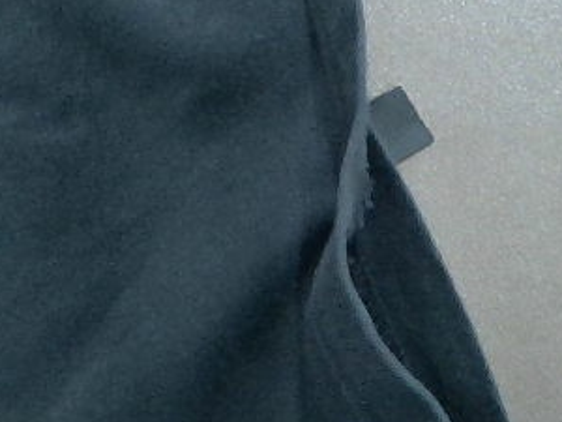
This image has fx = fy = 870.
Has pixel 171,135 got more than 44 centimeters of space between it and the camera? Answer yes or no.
no
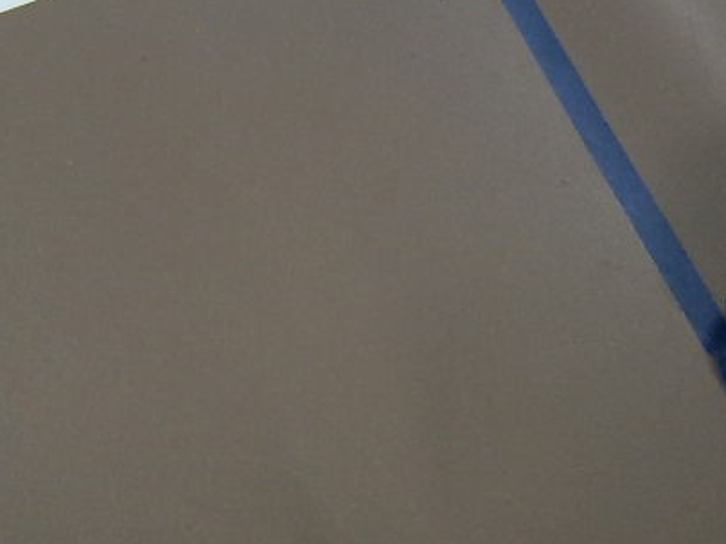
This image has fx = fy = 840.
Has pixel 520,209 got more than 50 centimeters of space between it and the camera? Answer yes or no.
no
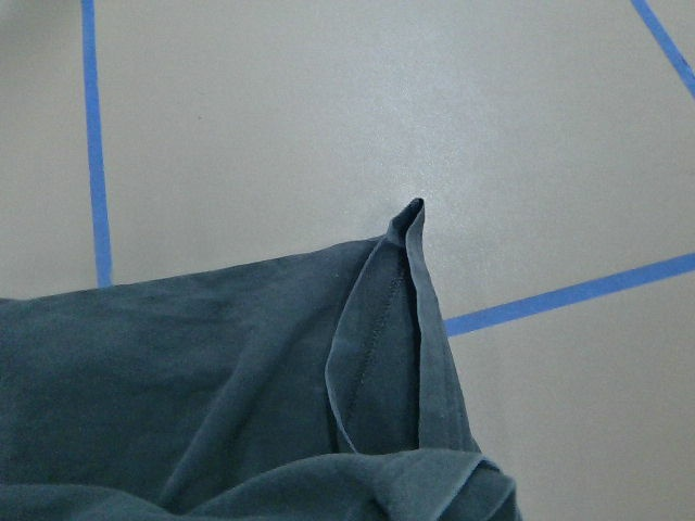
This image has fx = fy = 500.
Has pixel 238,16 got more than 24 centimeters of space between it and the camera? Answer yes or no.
yes
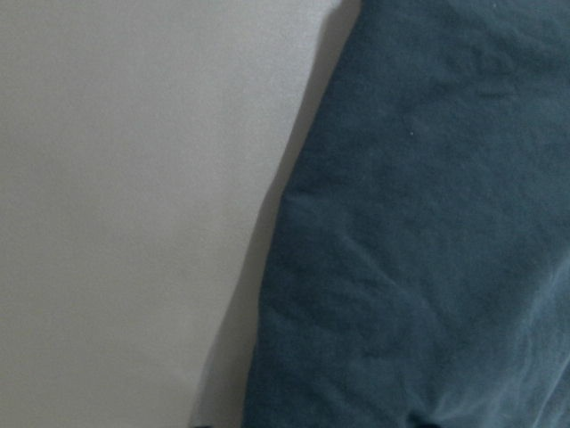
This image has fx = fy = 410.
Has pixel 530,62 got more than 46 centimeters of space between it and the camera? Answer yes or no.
no
